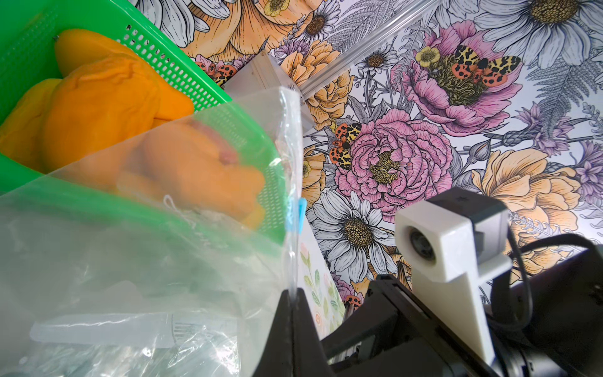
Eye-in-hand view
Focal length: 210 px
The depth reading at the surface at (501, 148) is 600 millimetres.
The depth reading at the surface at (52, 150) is 155 millimetres.
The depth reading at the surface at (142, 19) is 275 millimetres.
